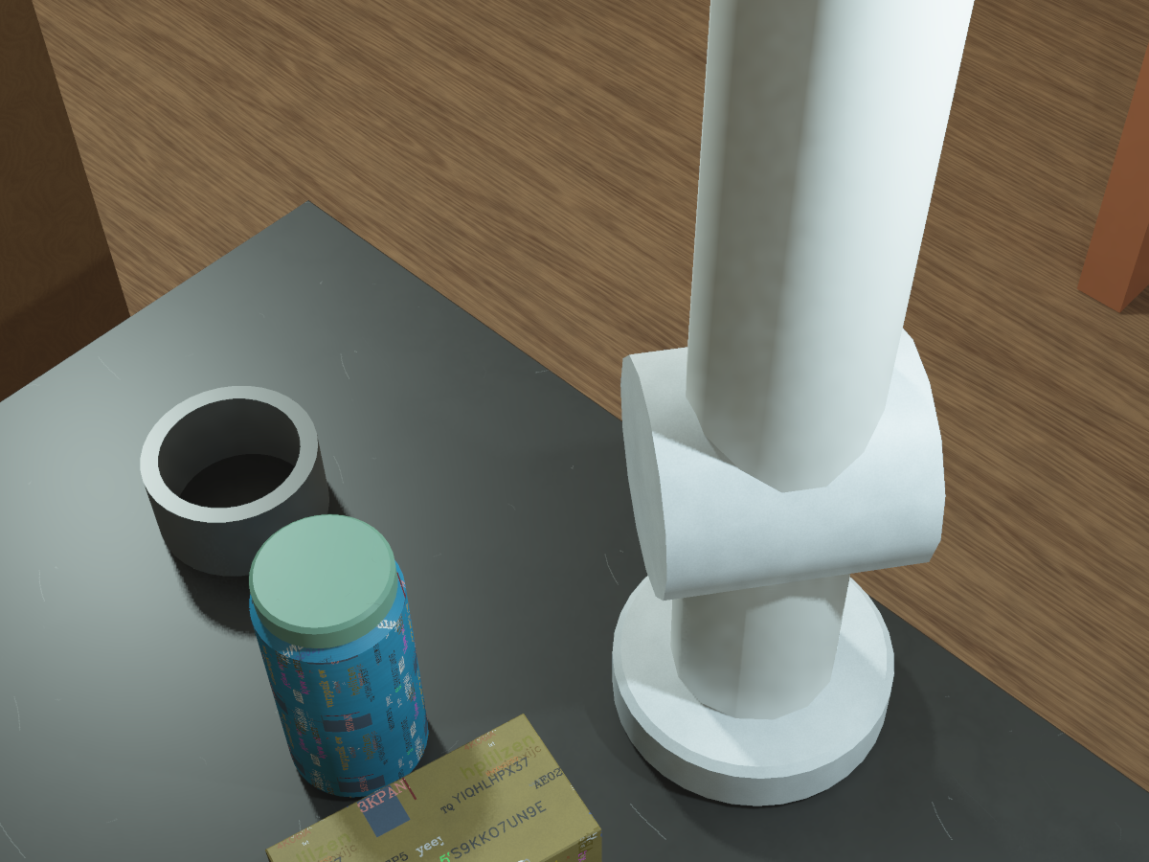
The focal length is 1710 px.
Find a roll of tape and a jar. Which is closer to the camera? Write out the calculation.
Roll of tape: pixel (214, 441), depth ≈ 96.2 cm
Jar: pixel (339, 653), depth ≈ 73.8 cm
Compare the depths: 73.8 < 96.2
Closer to the camera: jar
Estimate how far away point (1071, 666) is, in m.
1.975
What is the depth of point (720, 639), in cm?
77.8
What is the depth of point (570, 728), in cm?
85.9
